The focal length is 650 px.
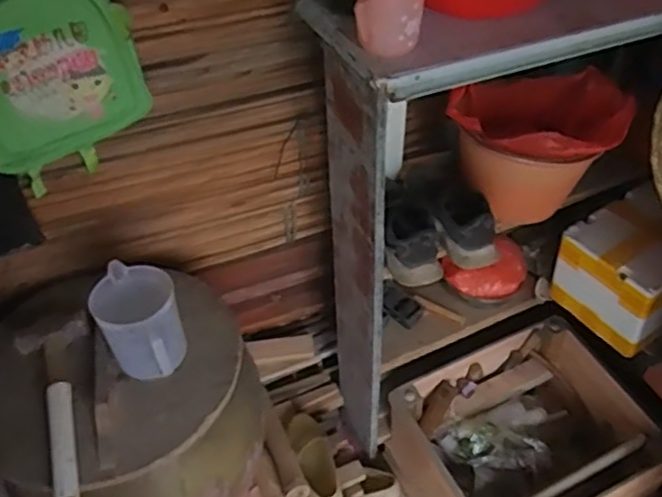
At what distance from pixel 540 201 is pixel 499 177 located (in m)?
0.12

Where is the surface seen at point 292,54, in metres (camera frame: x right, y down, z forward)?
(-0.065, -0.329, 1.127)

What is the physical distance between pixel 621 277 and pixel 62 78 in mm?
959

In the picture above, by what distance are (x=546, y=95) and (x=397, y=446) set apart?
843 millimetres

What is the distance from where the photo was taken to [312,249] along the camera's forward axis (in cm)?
143.1

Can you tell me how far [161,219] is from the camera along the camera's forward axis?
4.020 feet

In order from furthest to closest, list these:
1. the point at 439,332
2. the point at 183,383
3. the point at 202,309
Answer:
1. the point at 439,332
2. the point at 202,309
3. the point at 183,383

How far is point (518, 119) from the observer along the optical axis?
1098mm

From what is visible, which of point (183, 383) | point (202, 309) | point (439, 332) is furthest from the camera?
point (439, 332)

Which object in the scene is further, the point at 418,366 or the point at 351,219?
the point at 418,366

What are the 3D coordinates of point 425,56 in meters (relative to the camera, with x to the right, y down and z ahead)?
(0.136, -0.273, 0.932)

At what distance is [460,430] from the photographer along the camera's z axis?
1.42 metres

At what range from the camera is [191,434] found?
995mm

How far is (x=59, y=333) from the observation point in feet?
3.51

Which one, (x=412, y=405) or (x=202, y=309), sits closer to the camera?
(x=202, y=309)

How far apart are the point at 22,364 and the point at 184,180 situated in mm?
401

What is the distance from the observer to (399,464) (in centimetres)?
146.7

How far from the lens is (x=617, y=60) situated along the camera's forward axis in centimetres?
129.7

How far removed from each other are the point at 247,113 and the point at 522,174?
1.590ft

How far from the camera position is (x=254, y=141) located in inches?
46.64

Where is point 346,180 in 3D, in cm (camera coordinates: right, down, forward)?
(2.7, -11.3, 108.8)

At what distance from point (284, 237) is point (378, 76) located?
1.811 feet

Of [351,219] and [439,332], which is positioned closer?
[351,219]
